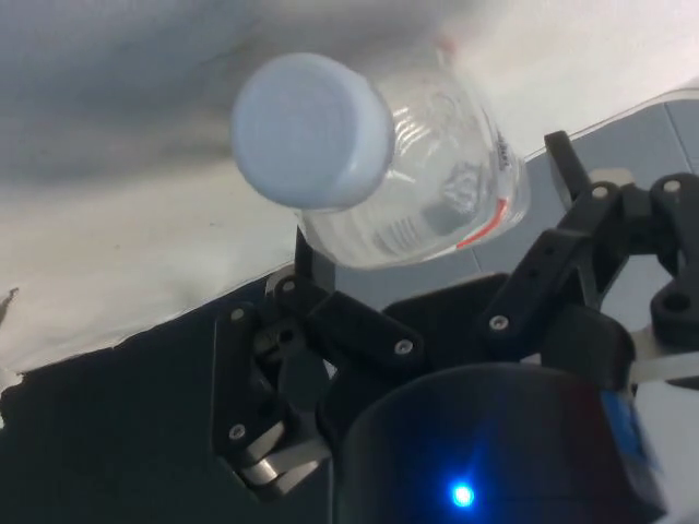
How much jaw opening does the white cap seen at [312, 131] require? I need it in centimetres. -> Around 3.5 cm.
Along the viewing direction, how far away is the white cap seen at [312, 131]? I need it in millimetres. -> Around 135 mm.
